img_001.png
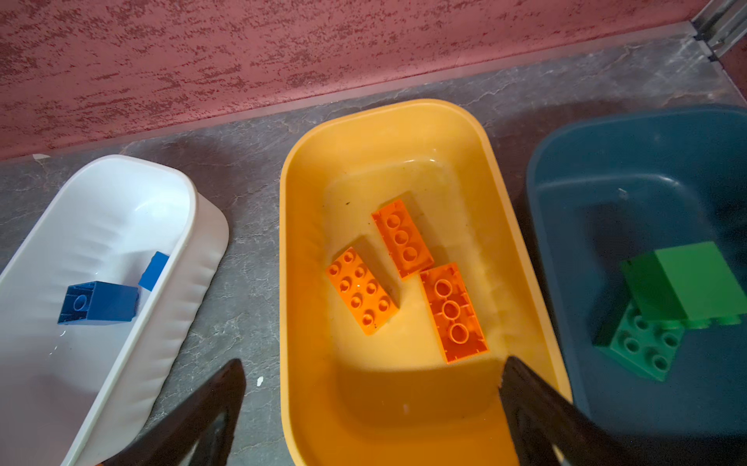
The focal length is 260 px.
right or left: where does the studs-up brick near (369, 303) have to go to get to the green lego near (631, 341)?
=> right
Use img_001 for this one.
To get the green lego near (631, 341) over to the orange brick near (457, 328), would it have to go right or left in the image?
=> left
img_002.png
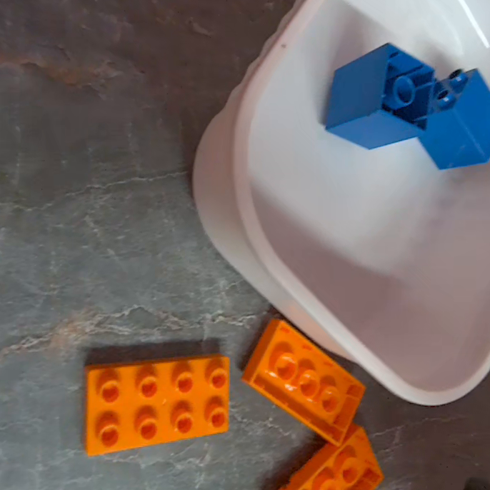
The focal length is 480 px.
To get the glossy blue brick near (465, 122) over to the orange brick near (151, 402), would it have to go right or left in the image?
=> left
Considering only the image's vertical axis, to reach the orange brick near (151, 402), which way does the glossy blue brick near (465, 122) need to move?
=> down
